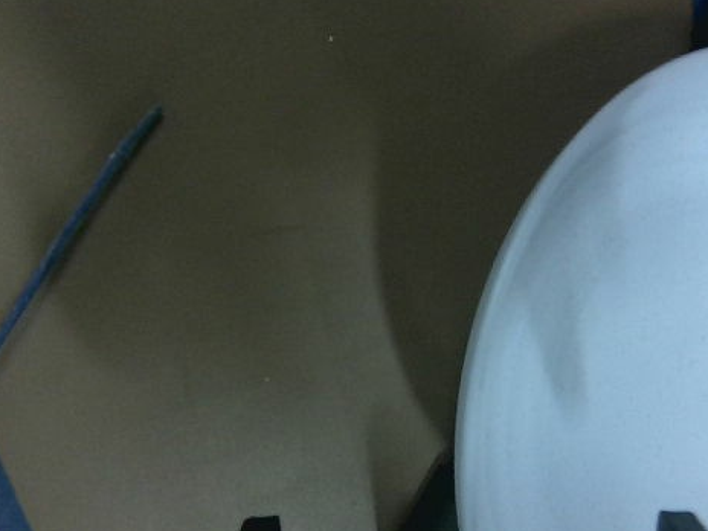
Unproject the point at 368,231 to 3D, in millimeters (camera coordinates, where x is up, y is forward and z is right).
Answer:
(10, 199, 4)

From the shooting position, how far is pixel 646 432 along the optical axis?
0.635 ft

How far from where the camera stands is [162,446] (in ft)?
0.656

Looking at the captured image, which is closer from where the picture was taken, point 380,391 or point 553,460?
point 553,460

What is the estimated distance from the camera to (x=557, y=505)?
182 mm

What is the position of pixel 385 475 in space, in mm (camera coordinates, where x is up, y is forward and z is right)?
(-65, 216, 10)

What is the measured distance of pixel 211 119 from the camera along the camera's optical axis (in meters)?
0.185

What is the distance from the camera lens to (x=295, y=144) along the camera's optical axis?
0.190m

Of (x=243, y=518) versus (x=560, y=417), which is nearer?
(x=560, y=417)

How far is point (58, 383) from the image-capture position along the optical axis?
191mm

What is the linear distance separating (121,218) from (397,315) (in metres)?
0.079

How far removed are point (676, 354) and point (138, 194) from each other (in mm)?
153

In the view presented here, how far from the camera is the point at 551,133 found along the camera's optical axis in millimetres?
205

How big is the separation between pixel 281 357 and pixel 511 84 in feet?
0.333

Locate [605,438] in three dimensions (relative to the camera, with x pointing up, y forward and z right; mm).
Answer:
(-48, 189, 69)

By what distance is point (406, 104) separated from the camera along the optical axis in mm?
194

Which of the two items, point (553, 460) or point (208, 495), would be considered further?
point (208, 495)

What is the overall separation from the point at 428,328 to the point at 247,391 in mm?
55

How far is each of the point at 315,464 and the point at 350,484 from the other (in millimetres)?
13

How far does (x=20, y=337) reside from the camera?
0.187m

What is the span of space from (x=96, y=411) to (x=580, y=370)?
130 mm
